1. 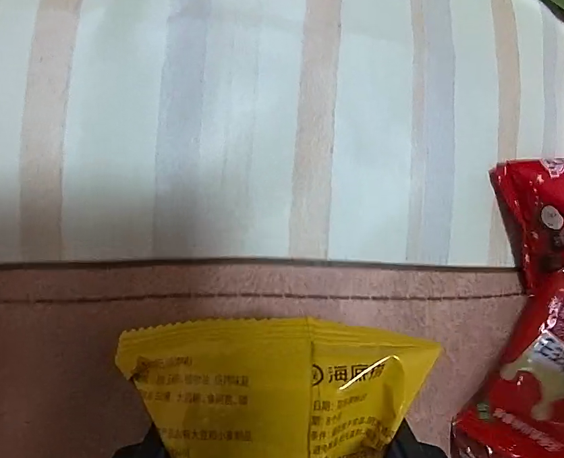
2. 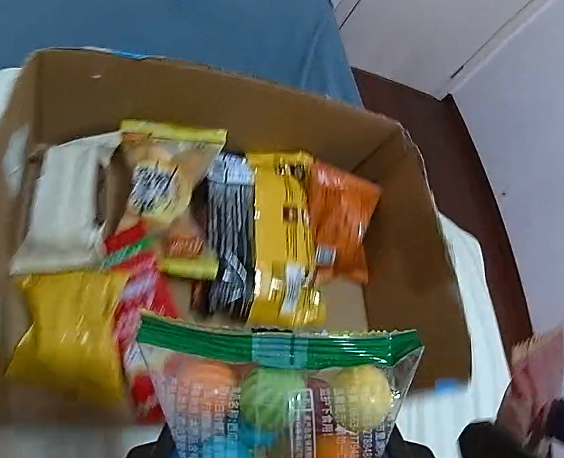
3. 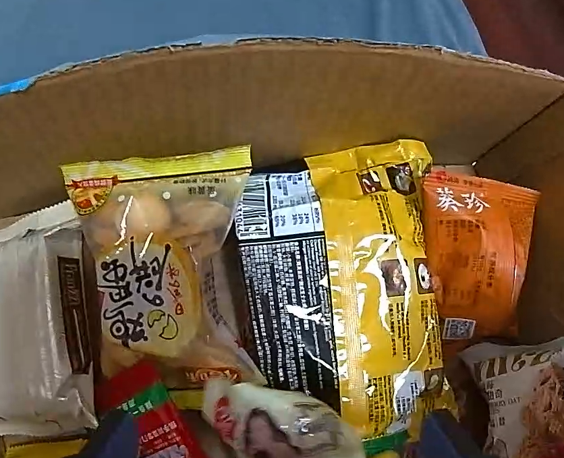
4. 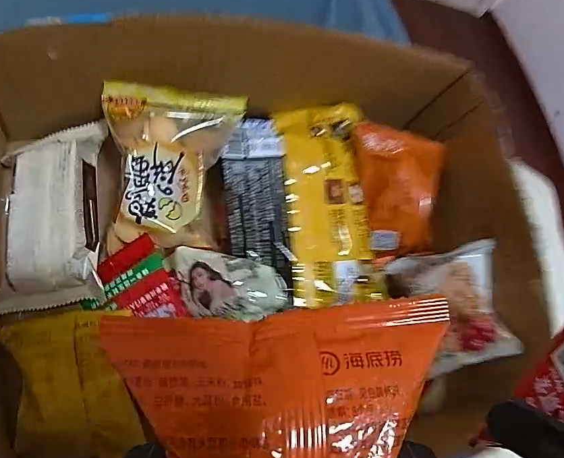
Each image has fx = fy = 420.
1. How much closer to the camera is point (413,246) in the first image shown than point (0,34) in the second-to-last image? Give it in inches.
19.1 in
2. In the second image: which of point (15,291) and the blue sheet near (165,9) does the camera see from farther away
the blue sheet near (165,9)
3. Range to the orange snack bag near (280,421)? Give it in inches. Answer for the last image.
approx. 3.0 in
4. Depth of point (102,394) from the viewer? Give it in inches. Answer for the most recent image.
approx. 7.6 in
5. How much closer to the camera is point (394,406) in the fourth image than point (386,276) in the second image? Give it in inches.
11.2 in
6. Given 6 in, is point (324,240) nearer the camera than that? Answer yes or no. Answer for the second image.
no
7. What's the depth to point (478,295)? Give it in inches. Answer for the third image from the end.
approx. 20.6 in
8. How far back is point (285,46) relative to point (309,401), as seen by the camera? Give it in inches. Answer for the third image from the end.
approx. 38.2 in
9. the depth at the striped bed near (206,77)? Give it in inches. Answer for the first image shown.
approx. 5.1 in
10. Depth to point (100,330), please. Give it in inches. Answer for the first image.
approx. 5.1 in
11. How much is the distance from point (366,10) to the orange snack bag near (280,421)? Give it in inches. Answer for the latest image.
approx. 38.5 in
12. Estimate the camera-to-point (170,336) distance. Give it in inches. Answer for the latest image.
approx. 3.4 in
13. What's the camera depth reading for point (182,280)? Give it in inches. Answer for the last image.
approx. 8.9 in
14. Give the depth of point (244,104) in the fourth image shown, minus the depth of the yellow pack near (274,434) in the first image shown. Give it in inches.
7.0 in
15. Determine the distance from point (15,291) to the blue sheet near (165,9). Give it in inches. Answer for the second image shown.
approx. 38.0 in
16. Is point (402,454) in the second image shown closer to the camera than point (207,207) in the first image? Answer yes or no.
yes
